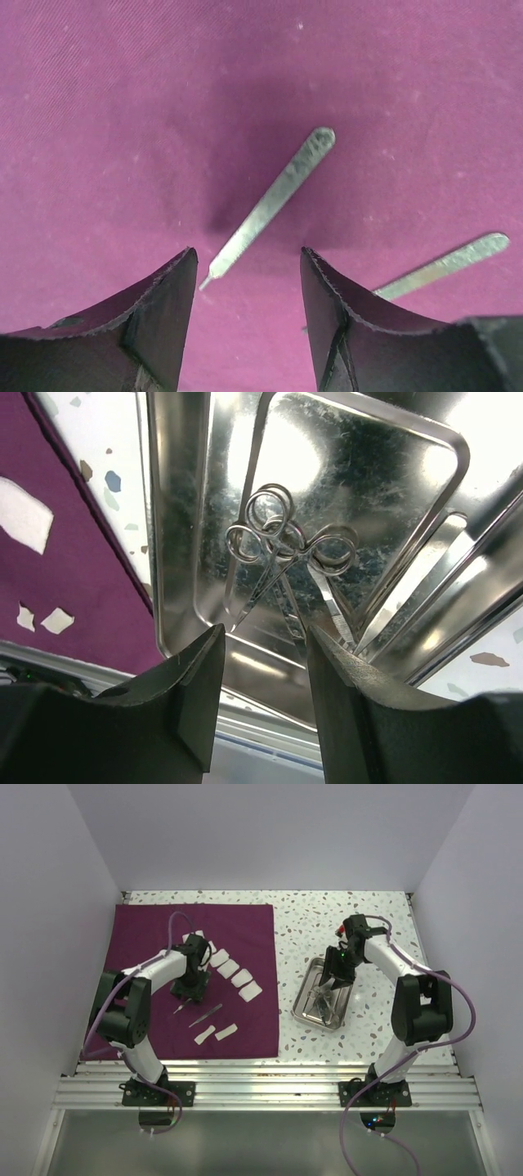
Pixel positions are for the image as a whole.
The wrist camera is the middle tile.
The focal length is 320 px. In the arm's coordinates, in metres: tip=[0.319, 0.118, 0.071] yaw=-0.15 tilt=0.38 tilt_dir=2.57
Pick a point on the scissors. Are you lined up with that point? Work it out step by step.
Scissors: pixel (278, 547)
Going straight down, the gripper lands at: (300, 561)
Gap right in the image ~ -0.014 m
Gap up in the image ~ 0.006 m
Image right, in the arm's axes = (cos(yaw), sin(yaw)) = (cos(-0.15), sin(-0.15)) = (0.989, -0.149)
Image up, in the arm's axes = (-sin(yaw), cos(yaw)) = (0.149, 0.989)
Move = gap right * image right + gap up * image up = -0.014 * (0.989, -0.149) + 0.006 * (0.149, 0.989) = (-0.013, 0.008) m
New position = tip + move = (0.319, 0.118) + (-0.013, 0.008) = (0.306, 0.126) m
Length of the move = sqrt((-0.013)**2 + 0.008**2) = 0.015 m
Lined up (within 0.02 m)? 0.015 < 0.02, so yes
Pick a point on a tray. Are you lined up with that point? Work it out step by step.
Tray: pixel (172, 514)
Going straight down, the gripper lands at: (300, 561)
Gap right in the image ~ -0.068 m
Gap up in the image ~ 0.029 m
Image right, in the arm's axes = (cos(yaw), sin(yaw)) = (cos(-0.15), sin(-0.15)) = (0.989, -0.149)
Image up, in the arm's axes = (-sin(yaw), cos(yaw)) = (0.149, 0.989)
Move = gap right * image right + gap up * image up = -0.068 * (0.989, -0.149) + 0.029 * (0.149, 0.989) = (-0.063, 0.039) m
New position = tip + move = (0.319, 0.118) + (-0.063, 0.039) = (0.256, 0.157) m
Length of the move = sqrt((-0.063)**2 + 0.039**2) = 0.074 m
Lined up (within 0.02 m)? 0.074 >= 0.02, so no
